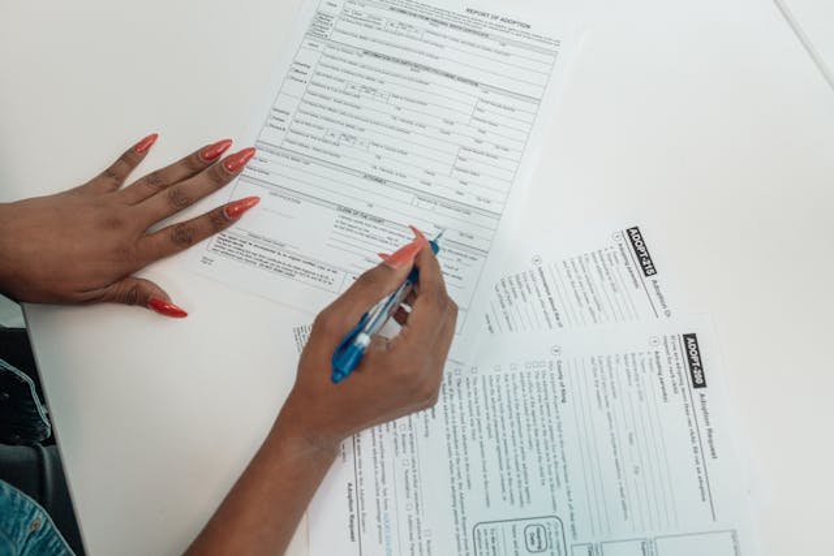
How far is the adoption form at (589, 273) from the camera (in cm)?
61.3
